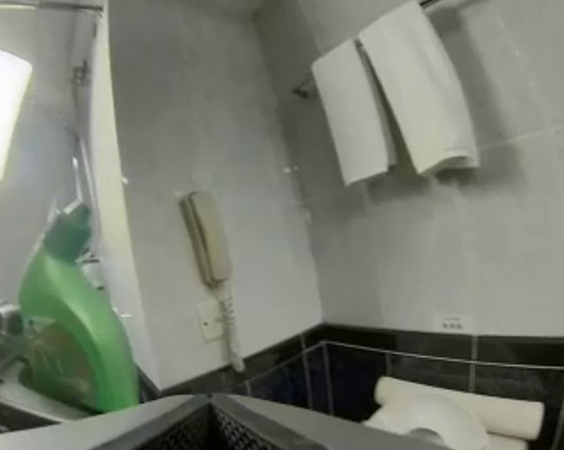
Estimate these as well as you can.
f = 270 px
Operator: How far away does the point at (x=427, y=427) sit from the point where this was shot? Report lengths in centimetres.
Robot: 41.9
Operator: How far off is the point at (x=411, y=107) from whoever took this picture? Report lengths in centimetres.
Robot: 55.3
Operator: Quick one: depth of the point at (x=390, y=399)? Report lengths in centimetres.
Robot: 63.3
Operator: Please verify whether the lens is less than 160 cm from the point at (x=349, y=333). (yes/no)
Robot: Yes
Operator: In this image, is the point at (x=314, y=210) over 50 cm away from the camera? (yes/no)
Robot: Yes
